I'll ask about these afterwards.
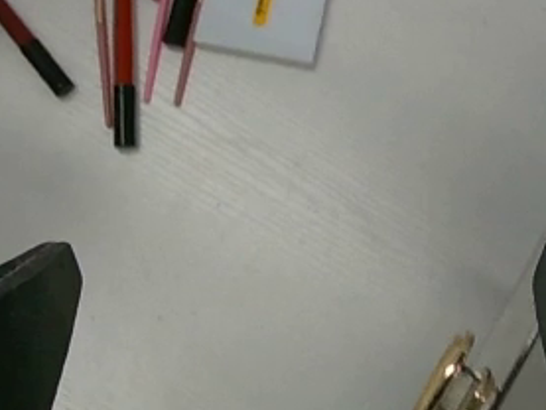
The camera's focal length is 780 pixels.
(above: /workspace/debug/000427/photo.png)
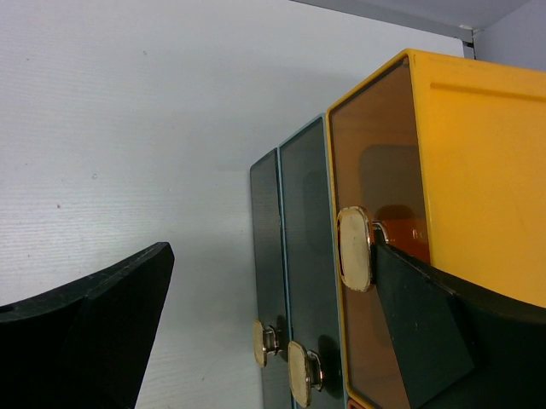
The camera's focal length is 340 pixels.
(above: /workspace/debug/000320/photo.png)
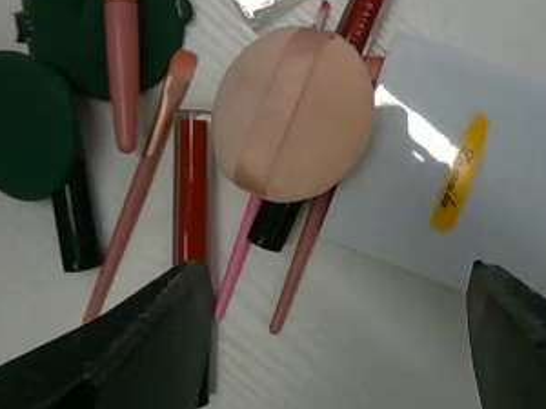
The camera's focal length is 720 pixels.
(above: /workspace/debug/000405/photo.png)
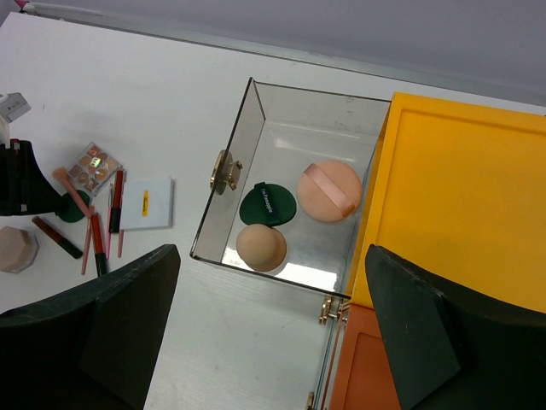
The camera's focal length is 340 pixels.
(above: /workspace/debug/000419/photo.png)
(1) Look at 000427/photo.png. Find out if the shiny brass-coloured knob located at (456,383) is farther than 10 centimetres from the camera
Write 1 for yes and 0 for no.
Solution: 1
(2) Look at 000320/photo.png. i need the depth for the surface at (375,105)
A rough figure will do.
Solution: 16 centimetres
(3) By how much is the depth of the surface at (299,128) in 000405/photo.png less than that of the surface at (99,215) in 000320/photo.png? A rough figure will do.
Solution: 7 centimetres
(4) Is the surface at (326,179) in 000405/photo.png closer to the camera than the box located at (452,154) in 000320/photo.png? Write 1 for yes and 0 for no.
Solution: 0
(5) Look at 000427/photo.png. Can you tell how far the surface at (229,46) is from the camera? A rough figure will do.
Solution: 47 centimetres
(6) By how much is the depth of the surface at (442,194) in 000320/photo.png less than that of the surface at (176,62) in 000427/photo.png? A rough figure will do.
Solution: 35 centimetres
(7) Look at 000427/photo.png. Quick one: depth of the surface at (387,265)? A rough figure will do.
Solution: 46 centimetres
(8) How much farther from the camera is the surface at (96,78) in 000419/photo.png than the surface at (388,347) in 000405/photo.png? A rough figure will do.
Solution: 35 centimetres
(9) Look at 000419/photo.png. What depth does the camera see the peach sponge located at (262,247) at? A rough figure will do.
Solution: 26 centimetres
